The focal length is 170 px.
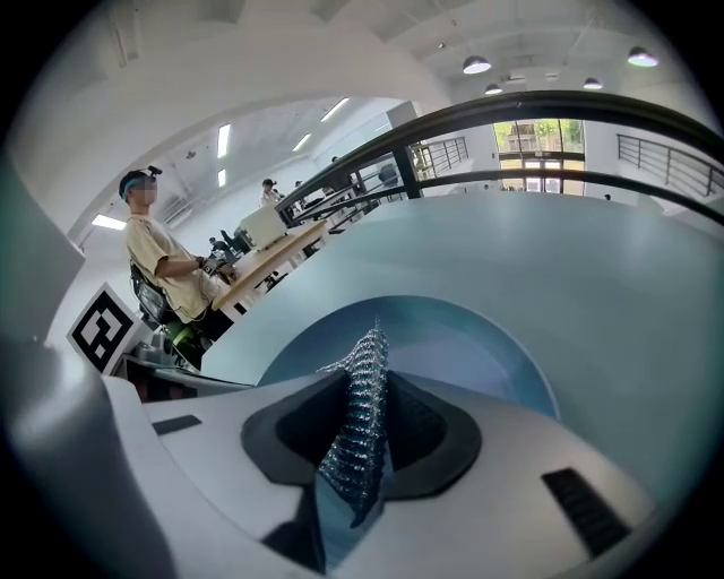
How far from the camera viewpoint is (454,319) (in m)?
0.14

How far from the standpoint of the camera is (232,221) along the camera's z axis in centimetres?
447.5

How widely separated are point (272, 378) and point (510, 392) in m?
0.22

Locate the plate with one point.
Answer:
(475,339)

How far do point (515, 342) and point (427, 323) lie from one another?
0.08m

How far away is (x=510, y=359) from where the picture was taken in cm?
9.5

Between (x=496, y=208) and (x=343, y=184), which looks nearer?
(x=496, y=208)

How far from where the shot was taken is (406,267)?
0.28m

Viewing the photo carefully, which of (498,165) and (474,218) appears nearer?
(474,218)

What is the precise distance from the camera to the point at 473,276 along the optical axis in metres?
0.20

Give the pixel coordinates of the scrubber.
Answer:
(359,425)

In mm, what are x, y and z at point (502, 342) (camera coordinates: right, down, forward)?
(100, 38, 102)

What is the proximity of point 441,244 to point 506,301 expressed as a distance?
0.16 meters

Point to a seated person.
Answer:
[165, 266]

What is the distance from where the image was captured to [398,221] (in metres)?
0.45

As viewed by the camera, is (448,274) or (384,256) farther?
(384,256)

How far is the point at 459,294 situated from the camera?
0.627 ft

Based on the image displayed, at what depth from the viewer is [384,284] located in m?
0.27

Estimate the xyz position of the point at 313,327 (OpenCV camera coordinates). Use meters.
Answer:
(-0.060, 0.044, 0.193)

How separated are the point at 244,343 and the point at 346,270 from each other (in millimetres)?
260
